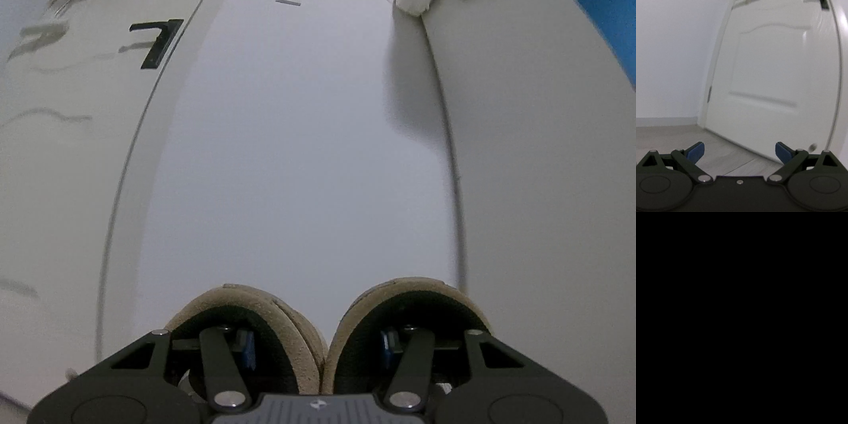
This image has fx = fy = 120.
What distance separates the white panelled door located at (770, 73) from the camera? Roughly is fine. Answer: 62 cm
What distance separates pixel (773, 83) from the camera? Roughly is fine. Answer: 61 cm
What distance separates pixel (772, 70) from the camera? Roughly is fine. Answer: 62 cm
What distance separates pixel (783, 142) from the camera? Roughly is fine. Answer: 55 cm
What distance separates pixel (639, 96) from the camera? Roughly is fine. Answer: 60 cm
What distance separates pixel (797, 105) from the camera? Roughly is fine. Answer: 53 cm
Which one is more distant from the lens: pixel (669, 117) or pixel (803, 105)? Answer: pixel (669, 117)
